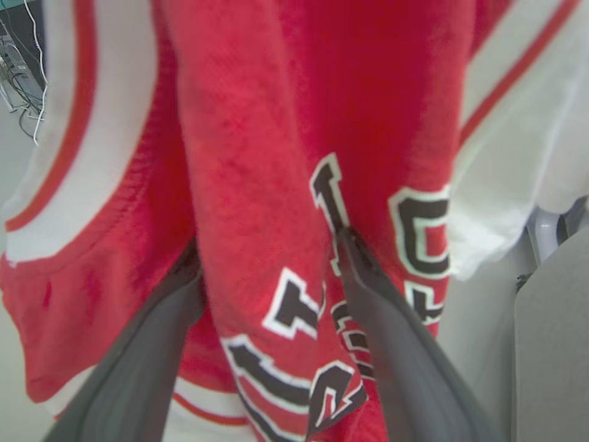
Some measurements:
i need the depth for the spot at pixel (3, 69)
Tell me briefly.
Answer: 141.7cm.
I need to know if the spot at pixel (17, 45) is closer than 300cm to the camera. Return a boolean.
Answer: True
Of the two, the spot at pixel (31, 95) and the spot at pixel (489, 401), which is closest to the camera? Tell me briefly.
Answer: The spot at pixel (489, 401) is nearer.
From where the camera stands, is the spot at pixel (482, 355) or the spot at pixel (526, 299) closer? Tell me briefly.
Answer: The spot at pixel (526, 299) is nearer.
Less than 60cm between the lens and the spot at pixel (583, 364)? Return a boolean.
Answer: True
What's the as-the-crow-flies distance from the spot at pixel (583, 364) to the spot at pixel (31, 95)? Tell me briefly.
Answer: Best guess: 222.5cm.
